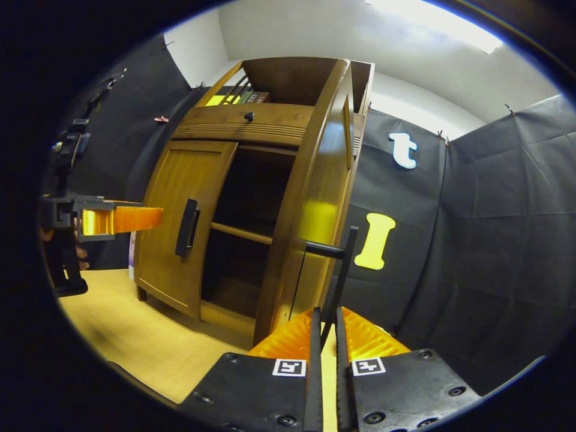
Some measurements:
Is the separation between the spot at pixel (476,151) and the camera under 400 mm? Write 1 for yes and 0 for no.
0
How far away does the spot at pixel (422,333) sit from the point where this was shot? Roughly is fine.
637 mm.
What distance separates the spot at pixel (476,270) from the camera? Roughly is fine.
487 mm.
